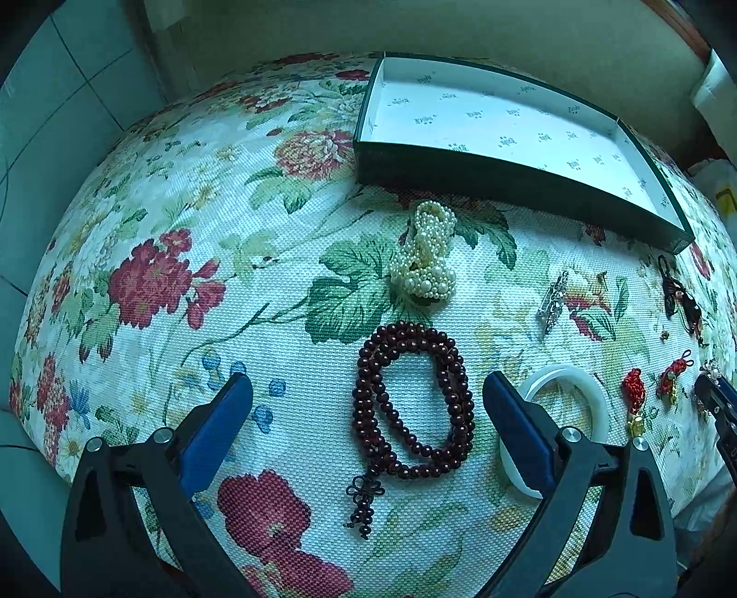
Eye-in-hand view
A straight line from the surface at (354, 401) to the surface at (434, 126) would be 22.2 cm long.
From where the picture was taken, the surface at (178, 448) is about 6.3 cm away.
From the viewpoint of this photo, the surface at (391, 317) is 13.9 cm away.
